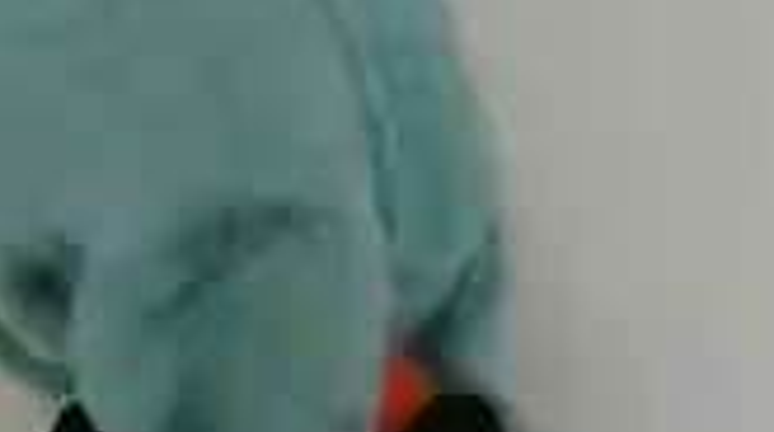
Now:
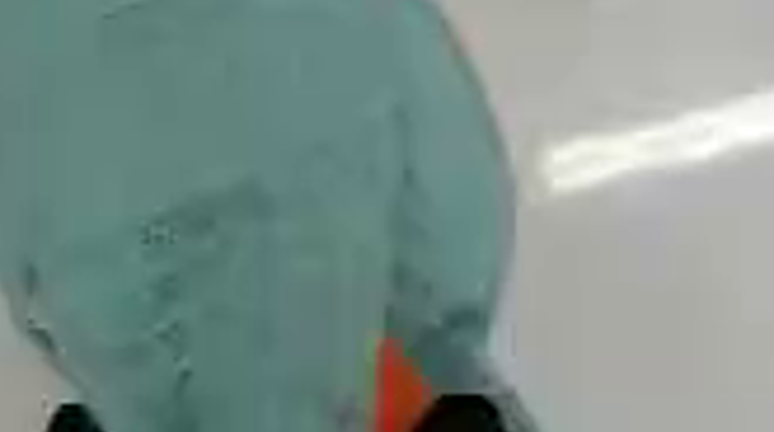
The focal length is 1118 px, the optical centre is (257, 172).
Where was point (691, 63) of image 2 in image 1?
out of view
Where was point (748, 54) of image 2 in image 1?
out of view
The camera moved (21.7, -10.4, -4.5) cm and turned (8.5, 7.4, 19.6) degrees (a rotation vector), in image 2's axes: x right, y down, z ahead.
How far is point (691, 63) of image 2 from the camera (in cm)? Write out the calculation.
Match in image 1: out of view, so can't triangulate
Depth ≈ 31.7 cm
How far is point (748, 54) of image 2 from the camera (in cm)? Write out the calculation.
Match in image 1: out of view, so can't triangulate
Depth ≈ 31.7 cm
